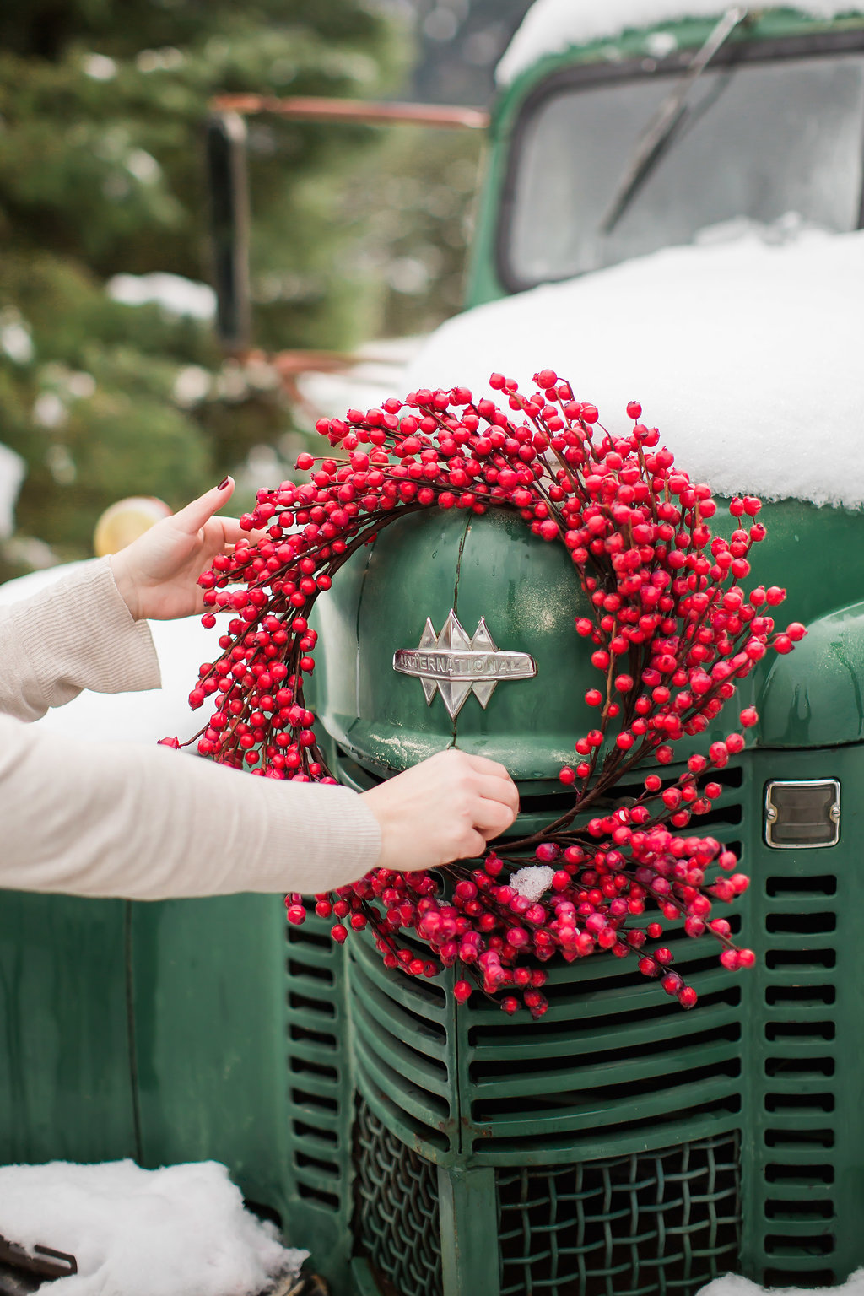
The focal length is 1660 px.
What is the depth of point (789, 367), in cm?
139.4
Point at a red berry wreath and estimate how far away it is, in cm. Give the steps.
Location: (636, 660)
Opposite edges: (408, 396), (688, 1007)
Size in pixels = sqrt((688 - 408)**2 + (1007 - 396)**2) = 672 px
Real size ~ 51.1 cm
Depth = focal length * real size / size in pixels = 1660 * 51.1 / 672 = 126.2 cm
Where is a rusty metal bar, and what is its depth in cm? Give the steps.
Location: (353, 110)
Opposite edges: (210, 103), (488, 118)
Size in pixels = sqrt((488 - 210)**2 + (118 - 103)**2) = 278 px
Real size ~ 37.1 cm
Depth = focal length * real size / size in pixels = 1660 * 37.1 / 278 = 221.5 cm
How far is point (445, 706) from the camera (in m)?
1.279
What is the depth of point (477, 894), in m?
1.258
